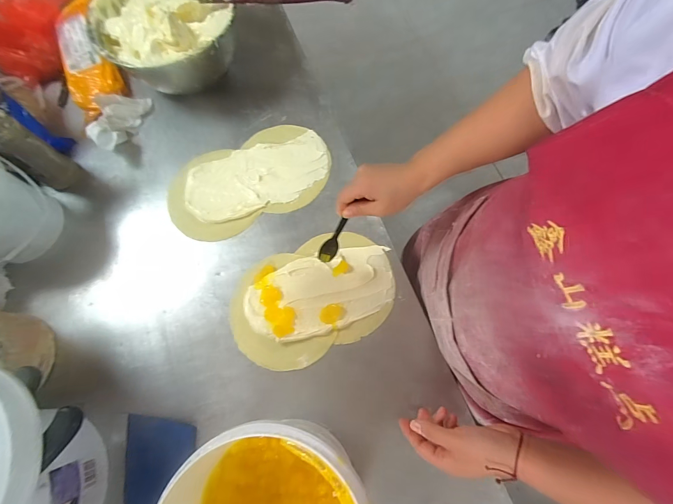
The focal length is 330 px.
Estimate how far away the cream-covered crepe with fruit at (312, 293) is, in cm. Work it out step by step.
Endpoints: (231, 331), (389, 249)
Real size ≈ 28.5 cm
Size in pixels = √((389 − 231)² + (331 − 249)²) = 178 px
Distance from the camera = focal length × real size ÷ size in pixels = 330 × 28.5 ÷ 178 = 52.8 cm
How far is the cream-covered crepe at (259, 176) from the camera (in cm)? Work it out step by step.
Endpoints: (169, 215), (329, 151)
Real size ≈ 31.0 cm
Size in pixels = √((329 − 169)² + (215 − 151)²) = 172 px
Distance from the camera = focal length × real size ÷ size in pixels = 330 × 31.0 ÷ 172 = 59.5 cm
